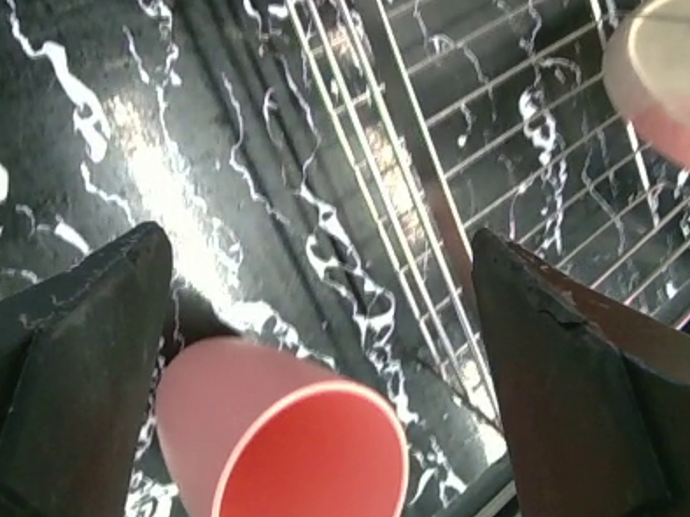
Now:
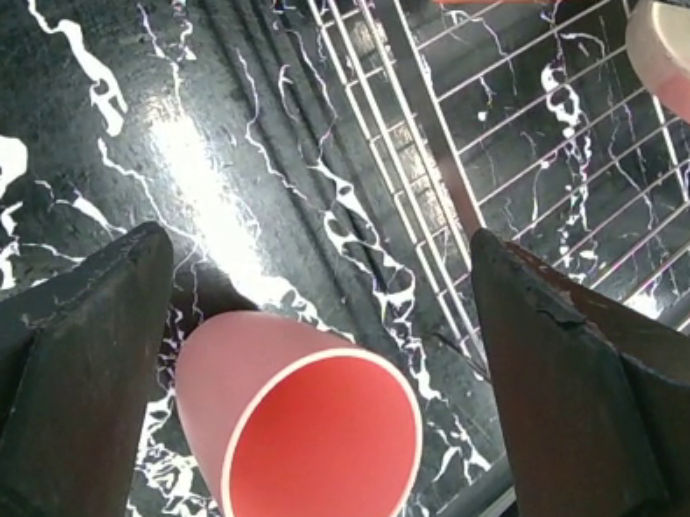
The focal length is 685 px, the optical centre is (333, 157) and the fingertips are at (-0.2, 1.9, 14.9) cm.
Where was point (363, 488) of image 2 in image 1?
out of view
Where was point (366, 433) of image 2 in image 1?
[353, 465]
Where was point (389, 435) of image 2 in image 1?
[378, 469]
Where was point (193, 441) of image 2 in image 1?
[175, 470]
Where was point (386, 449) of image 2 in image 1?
[375, 483]
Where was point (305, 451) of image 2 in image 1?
[291, 480]
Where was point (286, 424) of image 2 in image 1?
[276, 456]
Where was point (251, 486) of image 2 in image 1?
out of view
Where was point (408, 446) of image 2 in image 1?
[396, 479]
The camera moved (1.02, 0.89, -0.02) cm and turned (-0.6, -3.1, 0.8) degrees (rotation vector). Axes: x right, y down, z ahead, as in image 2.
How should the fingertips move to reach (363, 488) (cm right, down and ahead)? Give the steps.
Same point in image 1: out of view, so can't triangulate
Estimated depth: about 26.3 cm
Right of the camera = (x - centre x) * depth / focal length = (363 - 333) * 26.3 / 685 = 1.2 cm
Down from the camera = (y - centre y) * depth / focal length = (488 - 157) * 26.3 / 685 = 12.7 cm
Offset = (right, down, depth) - fingertips = (1.2, 12.7, 26.3) - (-0.2, 1.9, 14.9) = (1.4, 10.8, 11.4) cm
Is that point where the fingertips would close? no
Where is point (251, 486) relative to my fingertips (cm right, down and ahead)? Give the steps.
Same point in image 1: out of view, so can't triangulate
Estimated depth: about 26.9 cm
Right of the camera = (x - centre x) * depth / focal length = (251 - 333) * 26.9 / 685 = -3.2 cm
Down from the camera = (y - centre y) * depth / focal length = (486 - 157) * 26.9 / 685 = 12.9 cm
Offset = (right, down, depth) - fingertips = (-3.2, 12.9, 26.9) - (-0.2, 1.9, 14.9) = (-3.0, 11.0, 12.0) cm
Is that point where the fingertips would close? no
